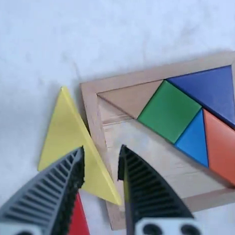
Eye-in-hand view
check: width of the green square near [168, 111] < 2 centimeters? (yes/no) no
